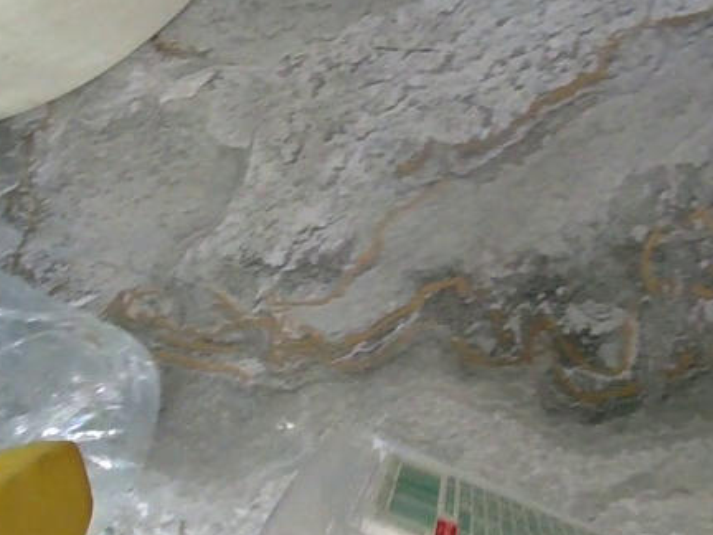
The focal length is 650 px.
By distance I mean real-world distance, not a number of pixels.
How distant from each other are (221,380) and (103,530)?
0.153ft

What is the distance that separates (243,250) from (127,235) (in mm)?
30

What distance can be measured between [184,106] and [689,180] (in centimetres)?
11.3

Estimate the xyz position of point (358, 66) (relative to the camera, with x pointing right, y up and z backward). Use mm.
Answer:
(1, 45, -141)

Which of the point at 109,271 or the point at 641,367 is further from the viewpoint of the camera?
the point at 109,271

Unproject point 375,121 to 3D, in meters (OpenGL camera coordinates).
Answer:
(0.004, 0.032, -0.140)

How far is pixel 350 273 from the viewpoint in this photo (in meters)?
0.142

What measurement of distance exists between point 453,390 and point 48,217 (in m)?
0.106

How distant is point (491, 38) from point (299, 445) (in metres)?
0.098

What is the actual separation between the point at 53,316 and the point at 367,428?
8.1 centimetres

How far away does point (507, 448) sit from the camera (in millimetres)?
134

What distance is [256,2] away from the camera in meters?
0.147

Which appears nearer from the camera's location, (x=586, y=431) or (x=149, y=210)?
(x=586, y=431)

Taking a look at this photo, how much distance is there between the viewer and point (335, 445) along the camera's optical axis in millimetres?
143

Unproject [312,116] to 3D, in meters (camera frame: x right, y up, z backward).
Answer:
(-0.010, 0.034, -0.144)

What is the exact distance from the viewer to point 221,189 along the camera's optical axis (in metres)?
0.150

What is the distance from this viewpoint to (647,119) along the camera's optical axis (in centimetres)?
12.6

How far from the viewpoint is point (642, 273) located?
126 mm

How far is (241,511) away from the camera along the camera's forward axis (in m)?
0.149

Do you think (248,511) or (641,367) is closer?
(641,367)

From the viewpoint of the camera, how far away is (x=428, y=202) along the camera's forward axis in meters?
0.138
